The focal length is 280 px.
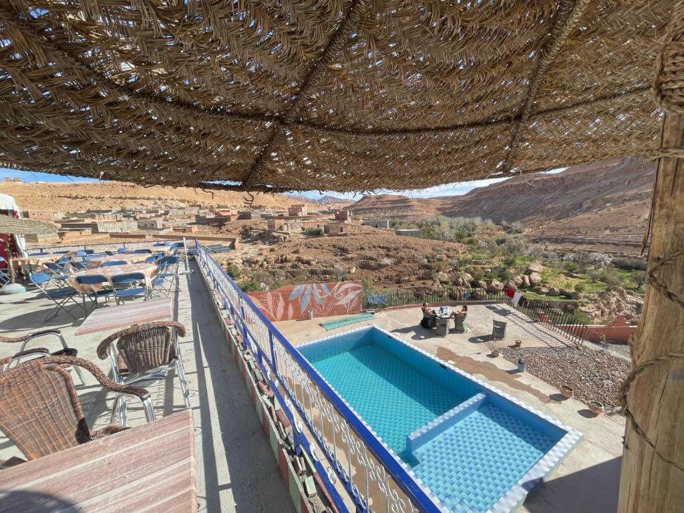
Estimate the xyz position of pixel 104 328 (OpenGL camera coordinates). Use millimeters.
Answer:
(-2125, -642, -2516)

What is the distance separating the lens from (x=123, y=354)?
2.14 meters

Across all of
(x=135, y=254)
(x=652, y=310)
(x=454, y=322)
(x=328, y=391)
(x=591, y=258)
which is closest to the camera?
(x=652, y=310)

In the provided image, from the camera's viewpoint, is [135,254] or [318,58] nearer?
[318,58]

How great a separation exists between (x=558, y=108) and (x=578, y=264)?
26176 mm

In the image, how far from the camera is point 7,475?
1155 mm

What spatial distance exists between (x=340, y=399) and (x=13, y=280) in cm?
983

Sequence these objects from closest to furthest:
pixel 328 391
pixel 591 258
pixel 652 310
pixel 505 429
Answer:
pixel 652 310
pixel 328 391
pixel 505 429
pixel 591 258

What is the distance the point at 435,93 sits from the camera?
1.41m

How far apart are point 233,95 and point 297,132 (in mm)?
429

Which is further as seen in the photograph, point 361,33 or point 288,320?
point 288,320

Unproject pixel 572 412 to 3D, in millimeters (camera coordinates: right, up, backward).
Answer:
(5024, -3396, -6121)

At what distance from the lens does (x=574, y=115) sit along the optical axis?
5.63ft

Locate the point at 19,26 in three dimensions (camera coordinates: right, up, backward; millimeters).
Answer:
(-818, 584, -713)

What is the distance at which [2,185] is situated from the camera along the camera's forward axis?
41656 mm

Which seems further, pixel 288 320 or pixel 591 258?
pixel 591 258

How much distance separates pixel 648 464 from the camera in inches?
23.0

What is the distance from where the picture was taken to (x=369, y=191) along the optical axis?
2643 millimetres

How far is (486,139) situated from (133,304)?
377cm

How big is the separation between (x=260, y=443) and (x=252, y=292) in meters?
9.26

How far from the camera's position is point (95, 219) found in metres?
26.5

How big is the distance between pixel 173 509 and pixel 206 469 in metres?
1.23

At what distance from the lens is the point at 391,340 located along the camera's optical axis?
30.5ft
